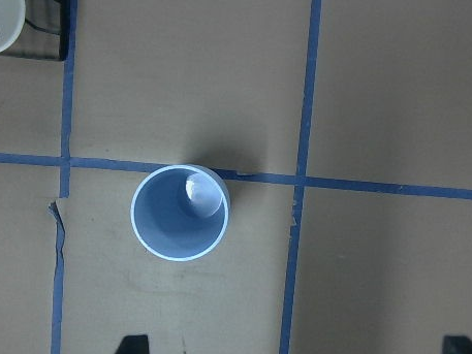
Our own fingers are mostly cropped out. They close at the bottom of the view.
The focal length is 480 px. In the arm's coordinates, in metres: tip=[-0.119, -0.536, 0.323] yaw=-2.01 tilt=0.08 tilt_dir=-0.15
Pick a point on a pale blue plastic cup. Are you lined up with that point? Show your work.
Pale blue plastic cup: at (180, 206)
Spot straight below the gripper: (277, 219)
Offset right in the image ≈ -0.097 m
Offset up in the image ≈ 0.016 m
Image right, in the arm's axes = (cos(yaw), sin(yaw)) = (cos(-2.01), sin(-2.01)) = (-0.425, -0.905)
Image up, in the arm's axes = (-sin(yaw), cos(yaw)) = (0.905, -0.425)
Move = offset right × image right + offset up × image up = -0.097 × (-0.425, -0.905) + 0.016 × (0.905, -0.425) = (0.056, 0.081) m
New position = tip + move = (-0.119, -0.536) + (0.056, 0.081) = (-0.063, -0.455) m
Distance to move = √(0.056² + 0.081²) = 0.098 m
Lined up (within 0.02 m)? 0.098 ≥ 0.02, so no
